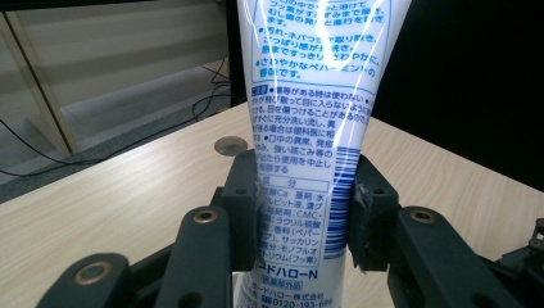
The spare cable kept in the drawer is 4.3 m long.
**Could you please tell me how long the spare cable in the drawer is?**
The spare cable in the drawer is 4.3 m long.

**What's the extra depth of point <126, 163> beyond the toothpaste tube at <306, 128>?**
290 mm

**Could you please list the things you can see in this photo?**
I can see a white tube with blue Japanese text, black gripper fingers, a light wooden table, a dark panel and some black cables.

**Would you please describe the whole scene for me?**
A black gripper holds a white tube printed with blue Japanese text above a light wood-grain table. Behind it there is a large dark surface on the right, and on the left black cables run along a grey floor near a pale wall.

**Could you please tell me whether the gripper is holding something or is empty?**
Holding something.

